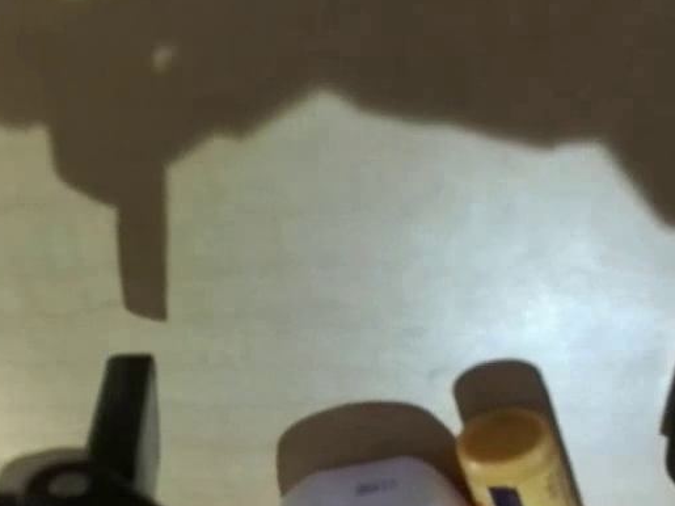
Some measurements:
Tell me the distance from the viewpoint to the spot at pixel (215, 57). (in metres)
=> 0.147
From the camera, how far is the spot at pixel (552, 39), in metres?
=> 0.141
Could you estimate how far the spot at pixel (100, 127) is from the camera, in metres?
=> 0.155
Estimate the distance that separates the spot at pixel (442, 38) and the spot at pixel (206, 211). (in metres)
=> 0.047
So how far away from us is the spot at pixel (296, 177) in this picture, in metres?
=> 0.155
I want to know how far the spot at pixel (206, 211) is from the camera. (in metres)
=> 0.160
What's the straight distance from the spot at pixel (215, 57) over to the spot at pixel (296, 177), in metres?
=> 0.023
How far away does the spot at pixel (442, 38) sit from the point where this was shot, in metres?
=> 0.142
